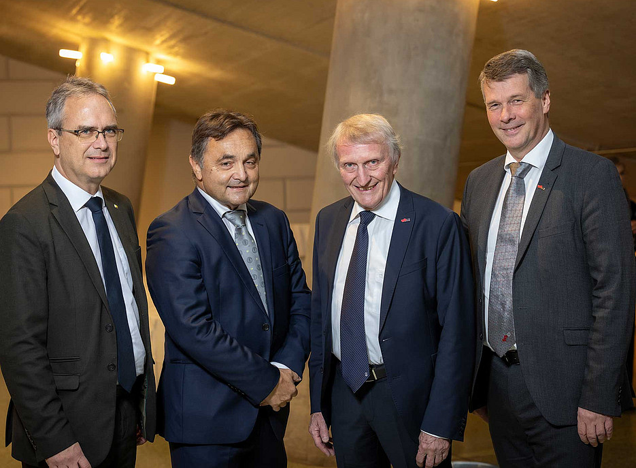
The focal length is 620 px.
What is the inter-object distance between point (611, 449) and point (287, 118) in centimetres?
785

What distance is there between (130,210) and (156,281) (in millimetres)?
384

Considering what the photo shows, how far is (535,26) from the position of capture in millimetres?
5945

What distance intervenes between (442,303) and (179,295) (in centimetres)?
84

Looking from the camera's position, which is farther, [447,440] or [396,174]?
[396,174]

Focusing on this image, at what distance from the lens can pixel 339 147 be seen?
2094 millimetres

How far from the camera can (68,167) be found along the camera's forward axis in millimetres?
1945

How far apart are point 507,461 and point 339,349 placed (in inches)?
27.0

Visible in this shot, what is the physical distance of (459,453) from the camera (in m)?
4.09

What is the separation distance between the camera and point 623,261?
1.89 metres

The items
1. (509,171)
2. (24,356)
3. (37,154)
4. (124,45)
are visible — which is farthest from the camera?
(37,154)

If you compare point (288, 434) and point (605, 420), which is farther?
point (288, 434)

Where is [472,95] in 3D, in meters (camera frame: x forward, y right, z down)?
(8.21, 2.04, -1.84)

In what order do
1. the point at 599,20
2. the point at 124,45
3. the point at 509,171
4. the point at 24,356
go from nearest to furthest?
the point at 24,356 < the point at 509,171 < the point at 599,20 < the point at 124,45

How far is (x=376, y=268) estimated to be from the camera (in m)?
2.06

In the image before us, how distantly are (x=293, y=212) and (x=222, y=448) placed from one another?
10.3 meters

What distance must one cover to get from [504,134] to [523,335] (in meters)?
0.66

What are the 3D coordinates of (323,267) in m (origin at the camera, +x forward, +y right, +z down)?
(2.20, 0.02, 0.12)

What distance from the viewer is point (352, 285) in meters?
2.06

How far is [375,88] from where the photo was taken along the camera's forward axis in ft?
12.3

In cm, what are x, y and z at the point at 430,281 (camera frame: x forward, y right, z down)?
(202, 37, 15)

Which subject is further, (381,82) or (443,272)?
(381,82)

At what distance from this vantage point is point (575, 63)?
22.2ft
